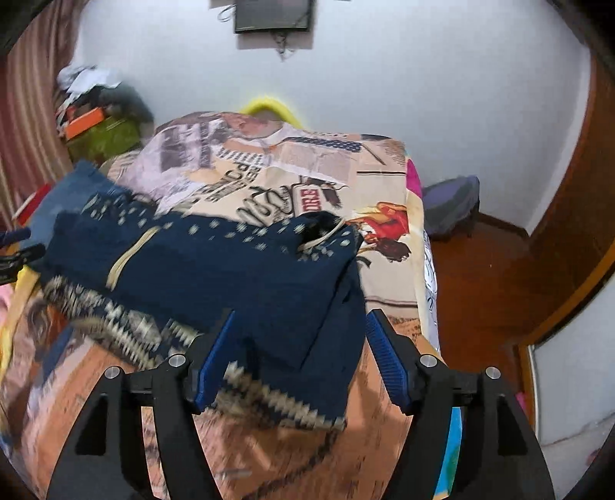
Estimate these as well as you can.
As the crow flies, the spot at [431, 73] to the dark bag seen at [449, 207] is 75 centimeters.
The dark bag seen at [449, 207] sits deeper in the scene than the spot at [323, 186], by 55 centimeters.
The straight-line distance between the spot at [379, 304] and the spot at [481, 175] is 153 centimeters.
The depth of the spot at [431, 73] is 83 centimeters.
